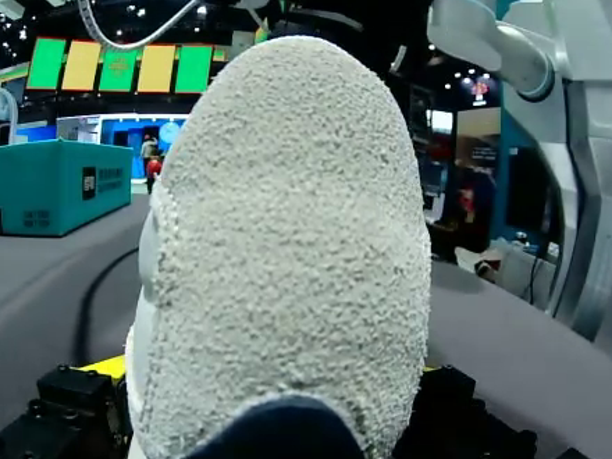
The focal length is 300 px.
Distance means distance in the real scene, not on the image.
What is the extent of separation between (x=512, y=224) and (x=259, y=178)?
57.97 inches

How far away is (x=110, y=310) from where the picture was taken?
0.172m

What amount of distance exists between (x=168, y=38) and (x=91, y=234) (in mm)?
6089

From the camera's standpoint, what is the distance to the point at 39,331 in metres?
0.122

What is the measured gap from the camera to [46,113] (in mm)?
3657

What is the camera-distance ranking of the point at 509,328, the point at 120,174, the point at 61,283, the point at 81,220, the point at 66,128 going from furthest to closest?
the point at 66,128
the point at 120,174
the point at 81,220
the point at 509,328
the point at 61,283

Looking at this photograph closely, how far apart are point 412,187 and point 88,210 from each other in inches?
20.14

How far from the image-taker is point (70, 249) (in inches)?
10.71

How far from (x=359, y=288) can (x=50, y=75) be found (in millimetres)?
6649

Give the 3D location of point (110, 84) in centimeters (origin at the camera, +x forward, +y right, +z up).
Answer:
(421.3, -359.0, 289.3)

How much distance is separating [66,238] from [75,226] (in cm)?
5.2

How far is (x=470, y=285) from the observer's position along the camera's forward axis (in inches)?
13.80

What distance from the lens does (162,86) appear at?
4708 mm

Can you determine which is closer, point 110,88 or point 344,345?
point 344,345

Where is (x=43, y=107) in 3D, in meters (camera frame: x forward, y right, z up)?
(3.590, -4.871, 2.513)

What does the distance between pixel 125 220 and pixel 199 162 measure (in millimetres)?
505

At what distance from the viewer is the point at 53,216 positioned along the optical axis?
0.976ft

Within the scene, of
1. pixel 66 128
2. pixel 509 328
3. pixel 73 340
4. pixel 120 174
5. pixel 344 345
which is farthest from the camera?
pixel 66 128

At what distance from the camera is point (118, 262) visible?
265 millimetres

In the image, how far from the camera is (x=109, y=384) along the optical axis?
0.185 ft

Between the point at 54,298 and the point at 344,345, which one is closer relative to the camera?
the point at 344,345

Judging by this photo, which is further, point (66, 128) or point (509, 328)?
point (66, 128)

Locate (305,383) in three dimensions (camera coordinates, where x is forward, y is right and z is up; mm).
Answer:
(48, 0, -27)
